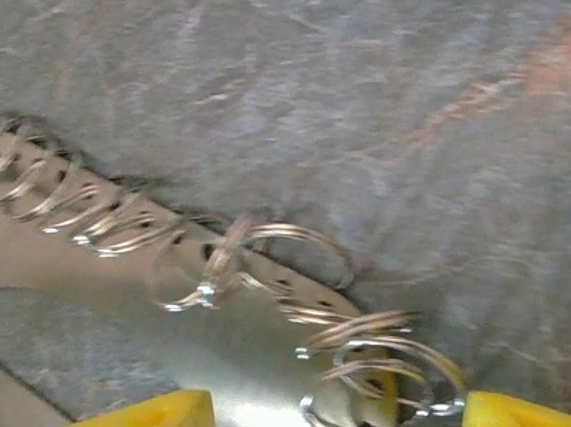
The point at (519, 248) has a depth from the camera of 9.2 cm.
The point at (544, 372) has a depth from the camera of 9.0 cm.
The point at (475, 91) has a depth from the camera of 9.5 cm.
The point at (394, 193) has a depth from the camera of 10.4 cm.
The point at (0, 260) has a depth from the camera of 16.6 cm.
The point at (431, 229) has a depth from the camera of 10.0 cm.
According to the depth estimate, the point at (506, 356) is 9.3 cm from the camera.
